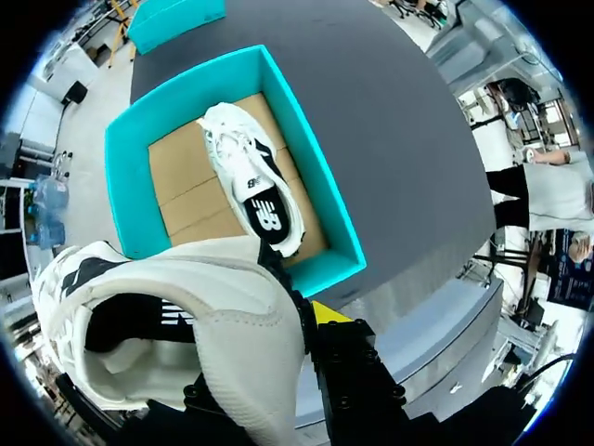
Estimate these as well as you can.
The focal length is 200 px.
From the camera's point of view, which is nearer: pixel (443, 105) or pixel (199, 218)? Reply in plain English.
Comparing pixel (443, 105) with pixel (199, 218), the nearer to the camera is pixel (199, 218).
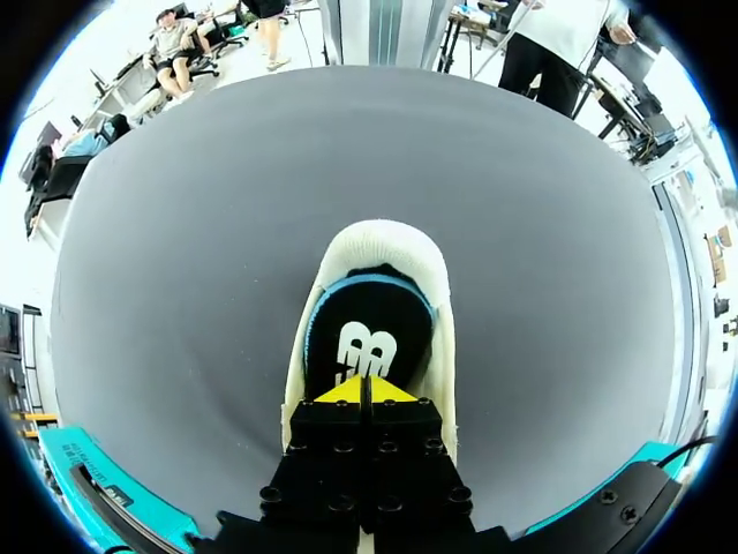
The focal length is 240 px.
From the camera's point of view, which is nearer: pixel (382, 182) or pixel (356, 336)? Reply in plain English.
Comparing pixel (382, 182) with pixel (356, 336), the nearer to the camera is pixel (356, 336).
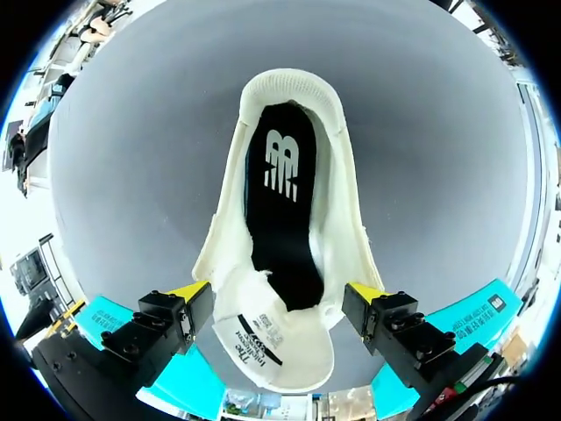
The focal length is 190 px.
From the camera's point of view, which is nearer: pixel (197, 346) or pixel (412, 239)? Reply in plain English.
Comparing pixel (197, 346) with pixel (412, 239), the nearer to the camera is pixel (412, 239).
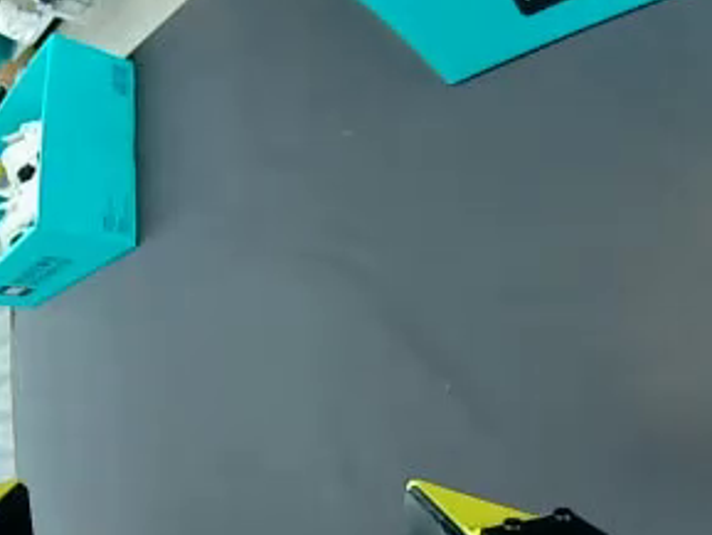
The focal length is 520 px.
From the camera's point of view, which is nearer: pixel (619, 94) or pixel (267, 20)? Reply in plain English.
Comparing pixel (619, 94) with pixel (267, 20), the nearer to the camera is pixel (619, 94).
